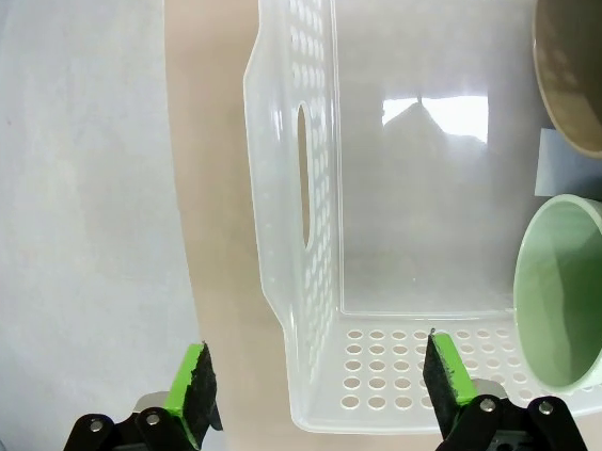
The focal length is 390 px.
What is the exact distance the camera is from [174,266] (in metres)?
1.315

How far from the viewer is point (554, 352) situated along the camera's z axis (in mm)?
155

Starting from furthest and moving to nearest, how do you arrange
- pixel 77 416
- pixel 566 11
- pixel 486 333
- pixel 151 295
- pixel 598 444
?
pixel 77 416 > pixel 151 295 > pixel 598 444 > pixel 486 333 > pixel 566 11

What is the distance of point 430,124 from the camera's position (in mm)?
175

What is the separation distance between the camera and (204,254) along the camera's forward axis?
22.0cm

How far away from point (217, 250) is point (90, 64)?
1.261 m

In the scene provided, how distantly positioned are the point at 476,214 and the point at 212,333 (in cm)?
17.4

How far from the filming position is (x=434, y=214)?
0.190m

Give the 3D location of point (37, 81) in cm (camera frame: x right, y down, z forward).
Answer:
(-100.4, -55.3, 116.3)

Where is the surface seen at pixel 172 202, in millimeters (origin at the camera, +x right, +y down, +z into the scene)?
(-425, -79, 1232)

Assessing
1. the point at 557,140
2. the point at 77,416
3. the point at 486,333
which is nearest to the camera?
the point at 557,140

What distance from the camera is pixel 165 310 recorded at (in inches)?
54.64

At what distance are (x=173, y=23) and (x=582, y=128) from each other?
0.666ft

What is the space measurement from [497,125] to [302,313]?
129mm

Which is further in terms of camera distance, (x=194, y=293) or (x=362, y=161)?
(x=194, y=293)

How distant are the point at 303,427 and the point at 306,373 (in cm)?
2.4

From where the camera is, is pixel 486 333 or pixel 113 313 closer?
pixel 486 333

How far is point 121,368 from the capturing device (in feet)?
5.085

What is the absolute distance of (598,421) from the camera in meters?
0.218

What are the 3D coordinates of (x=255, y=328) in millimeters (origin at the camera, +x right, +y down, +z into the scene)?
(-28, 64, 233)

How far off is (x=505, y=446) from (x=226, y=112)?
0.185 meters

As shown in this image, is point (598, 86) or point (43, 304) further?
point (43, 304)

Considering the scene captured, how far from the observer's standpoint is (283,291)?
5.13 inches
